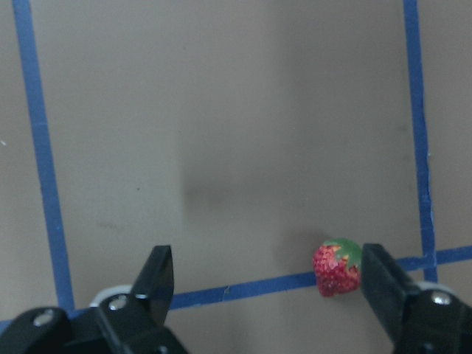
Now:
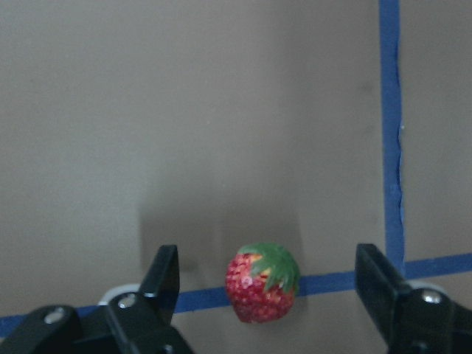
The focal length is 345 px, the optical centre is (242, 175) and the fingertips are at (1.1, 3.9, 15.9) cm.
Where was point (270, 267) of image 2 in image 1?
[348, 254]
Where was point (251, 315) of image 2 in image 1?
[336, 287]
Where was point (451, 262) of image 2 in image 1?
[469, 251]
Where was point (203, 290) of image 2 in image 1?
[293, 275]
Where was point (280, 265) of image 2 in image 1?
[355, 252]
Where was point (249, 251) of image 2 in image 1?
[331, 243]
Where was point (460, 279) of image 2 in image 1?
out of view
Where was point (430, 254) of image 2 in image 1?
[454, 244]
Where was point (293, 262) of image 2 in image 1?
[358, 250]
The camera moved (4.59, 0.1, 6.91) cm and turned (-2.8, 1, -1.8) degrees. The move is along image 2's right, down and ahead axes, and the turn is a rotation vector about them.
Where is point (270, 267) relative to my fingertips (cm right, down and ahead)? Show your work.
In image 1: (348, 254)
Lens distortion: small
Corrected for the turn = (348, 254) rotated by (2.8, -1, 1.8) degrees = (338, 239)
Shift in x = 338 − 270 = 68 px
Pixels from centre = 338 − 242 = 96 px
Depth = (focal length × move right − pixels from centre × move ahead) / shift = (345 × 4.59 − 96 × 6.91) / 68 = (1583.55 − 663.36) / 68 = 920.19 / 68 = 13.5 cm
Right of the camera = (x − centre x) × depth / focal length = (270 − 242) × 13.5 / 345 = 1.1 cm
Down from the camera = (y − centre y) × depth / focal length = (267 − 175) × 13.5 / 345 = 3.6 cm
From the fingertips = (right, down, depth) − fingertips = (1.1, 3.6, 13.5) − (1.1, 3.9, 15.9) = (0.0, -0.3, -2.4) cm
Between the fingers? yes
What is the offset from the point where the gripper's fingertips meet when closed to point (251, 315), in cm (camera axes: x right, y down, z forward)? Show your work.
In image 1: (336, 287)
Lens distortion: small
Corrected for the turn = (336, 287) rotated by (2.8, -1, 1.8) degrees = (325, 271)
Shift in x = 325 − 251 = 74 px
Pixels from centre = 325 − 242 = 83 px
Depth = (focal length × move right − pixels from centre × move ahead) / shift = (345 × 4.59 − 83 × 6.91) / 74 = (1583.55 − 573.53) / 74 = 1010.02 / 74 = 13.6 cm
Right of the camera = (x − centre x) × depth / focal length = (251 − 242) × 13.6 / 345 = 0.4 cm
Down from the camera = (y − centre y) × depth / focal length = (315 − 175) × 13.6 / 345 = 5.5 cm
From the fingertips = (right, down, depth) − fingertips = (0.4, 5.5, 13.6) − (1.1, 3.9, 15.9) = (-0.7, 1.6, -2.3) cm
Between the fingers? maybe
